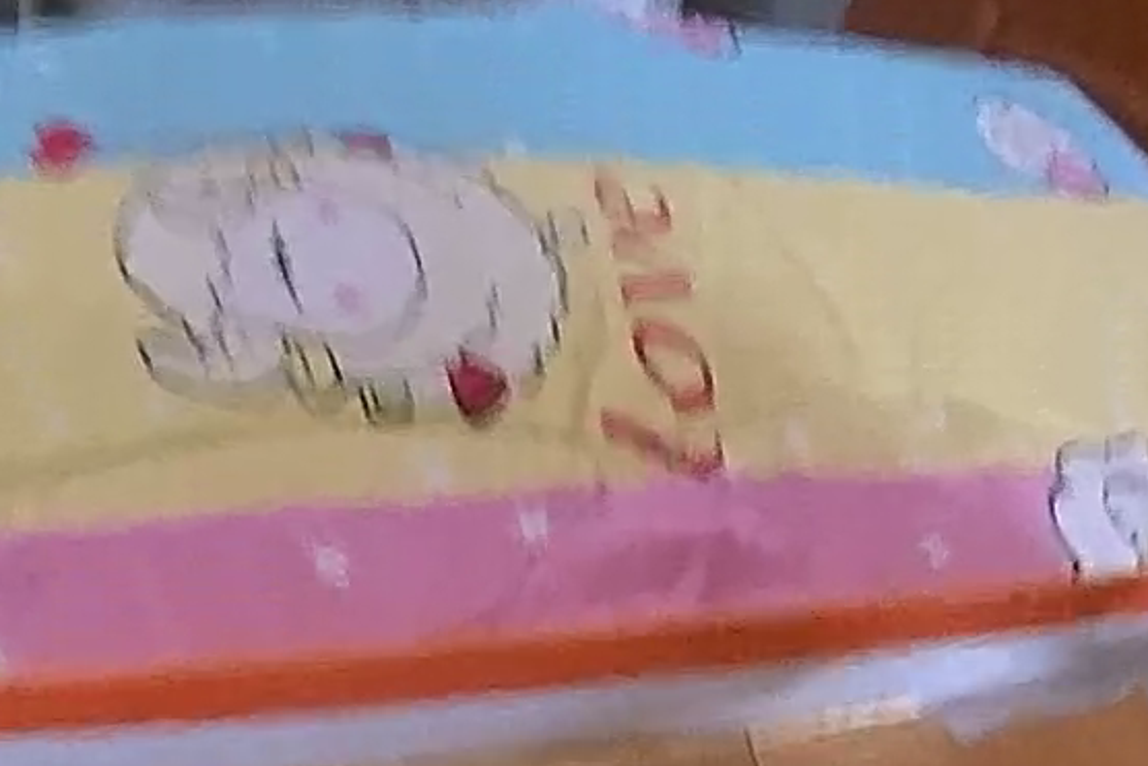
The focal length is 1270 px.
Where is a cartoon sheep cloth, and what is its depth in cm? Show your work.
Pixel: (337, 271)
Edge pixels: (115, 241), (564, 308)
Span in pixels = √((564 − 115)² + (308 − 241)²) = 454 px
Physical span ≈ 11.1 cm
Depth = focal length × physical span / span in pixels = 1270 × 11.1 / 454 = 31.1 cm
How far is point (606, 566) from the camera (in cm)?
24.5
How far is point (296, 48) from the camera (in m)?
0.383
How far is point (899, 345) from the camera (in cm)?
31.3
